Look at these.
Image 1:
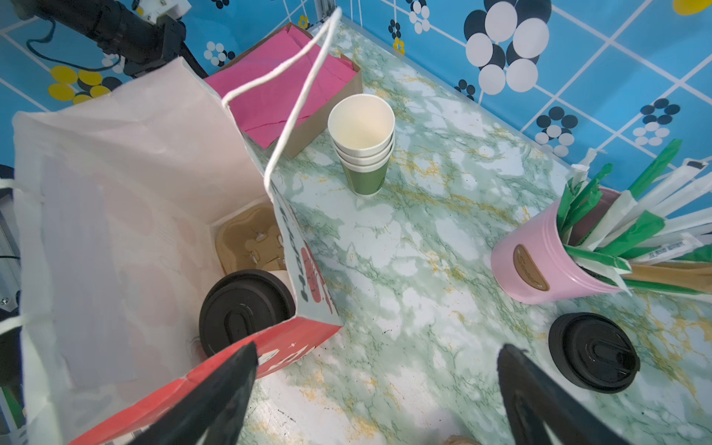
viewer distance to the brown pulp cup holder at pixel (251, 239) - 40 cm
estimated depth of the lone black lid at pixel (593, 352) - 32 cm
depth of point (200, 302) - 26 cm
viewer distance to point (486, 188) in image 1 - 45 cm
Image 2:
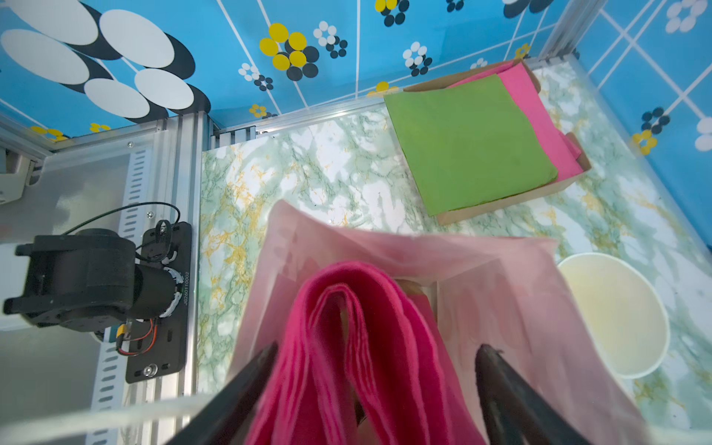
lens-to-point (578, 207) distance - 38 cm
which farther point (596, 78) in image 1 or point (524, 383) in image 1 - point (596, 78) in image 1
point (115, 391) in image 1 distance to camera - 14 cm
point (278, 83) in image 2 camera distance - 46 cm
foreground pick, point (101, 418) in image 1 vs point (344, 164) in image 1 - point (101, 418) in image 1
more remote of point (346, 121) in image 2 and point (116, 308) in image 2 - point (346, 121) in image 2
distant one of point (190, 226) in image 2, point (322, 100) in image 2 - point (322, 100) in image 2
